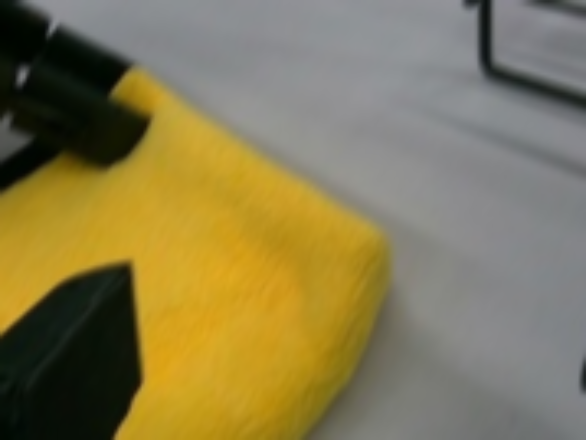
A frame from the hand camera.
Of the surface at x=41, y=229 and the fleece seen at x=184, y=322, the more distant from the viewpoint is the surface at x=41, y=229.
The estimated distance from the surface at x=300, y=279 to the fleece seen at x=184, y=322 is 34 millimeters.
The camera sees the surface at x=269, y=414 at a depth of 128 millimeters.
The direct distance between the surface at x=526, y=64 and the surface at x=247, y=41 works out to 116 millimeters.
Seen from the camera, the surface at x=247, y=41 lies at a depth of 255 millimeters.
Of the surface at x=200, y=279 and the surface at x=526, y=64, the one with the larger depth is the surface at x=526, y=64.
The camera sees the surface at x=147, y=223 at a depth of 179 millimeters.
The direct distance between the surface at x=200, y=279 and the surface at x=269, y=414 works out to 45 millimeters.
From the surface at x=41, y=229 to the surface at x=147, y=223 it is 45 millimeters.
